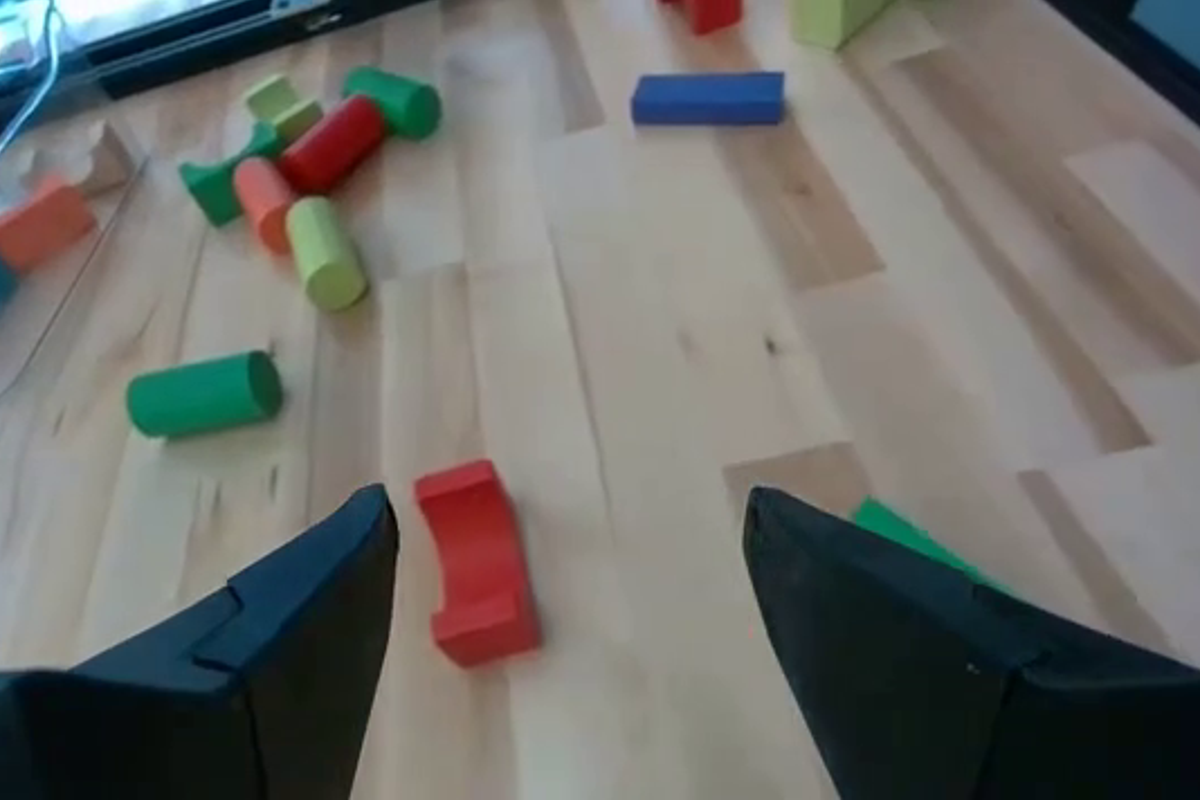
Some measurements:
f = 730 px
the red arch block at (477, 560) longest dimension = 6.7 centimetres
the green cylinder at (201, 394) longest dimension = 6.8 centimetres
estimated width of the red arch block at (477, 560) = 3.1 centimetres
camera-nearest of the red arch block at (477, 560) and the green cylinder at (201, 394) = the red arch block
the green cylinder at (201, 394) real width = 3.1 centimetres
